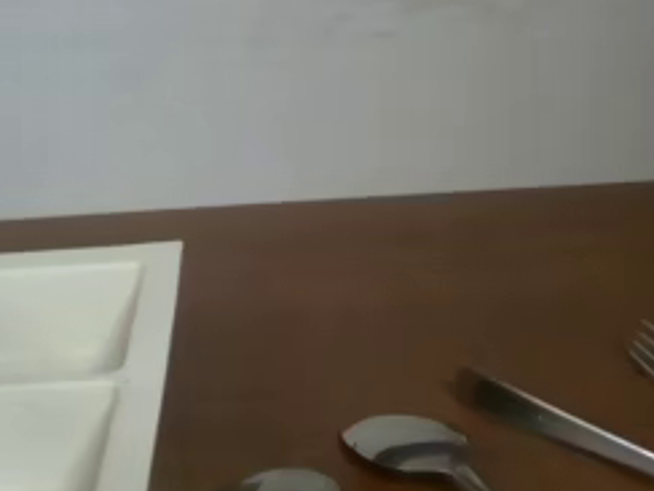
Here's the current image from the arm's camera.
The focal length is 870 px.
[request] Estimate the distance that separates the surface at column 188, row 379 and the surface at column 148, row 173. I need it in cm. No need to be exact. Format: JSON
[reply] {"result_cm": 22}
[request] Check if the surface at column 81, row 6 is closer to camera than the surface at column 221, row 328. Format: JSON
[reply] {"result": false}
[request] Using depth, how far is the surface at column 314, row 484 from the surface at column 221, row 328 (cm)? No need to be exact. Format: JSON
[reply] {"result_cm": 14}
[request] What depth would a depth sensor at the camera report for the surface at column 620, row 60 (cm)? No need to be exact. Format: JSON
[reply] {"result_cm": 59}
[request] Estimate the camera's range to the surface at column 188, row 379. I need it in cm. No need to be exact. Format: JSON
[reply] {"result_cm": 43}
